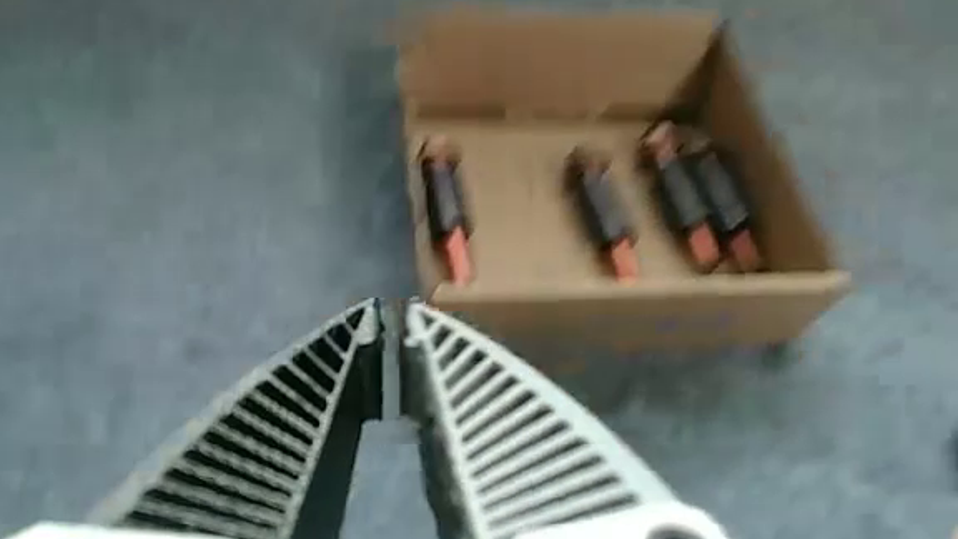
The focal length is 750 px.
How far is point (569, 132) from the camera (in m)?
0.372
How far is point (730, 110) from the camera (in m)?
0.341
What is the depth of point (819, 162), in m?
0.374
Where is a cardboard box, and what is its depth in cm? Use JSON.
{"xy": [523, 87], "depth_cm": 35.9}
